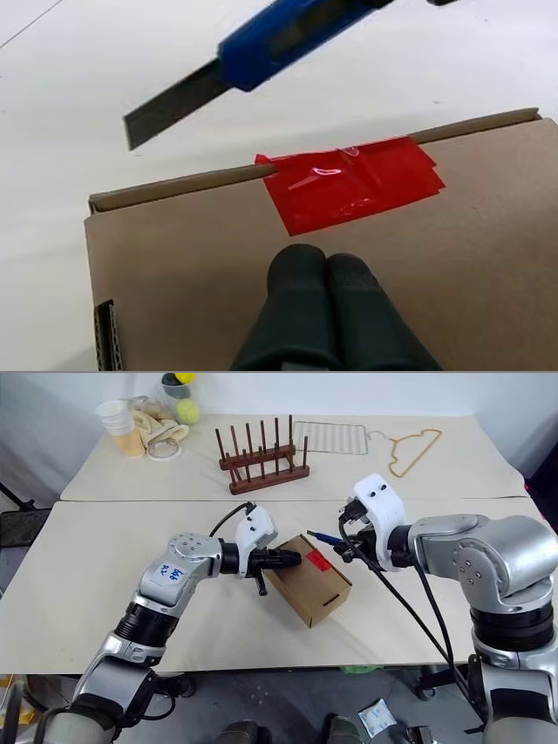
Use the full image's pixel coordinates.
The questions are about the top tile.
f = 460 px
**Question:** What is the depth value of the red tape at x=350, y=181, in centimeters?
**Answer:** About 13.9 cm.

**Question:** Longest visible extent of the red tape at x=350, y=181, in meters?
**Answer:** About 0.052 m.

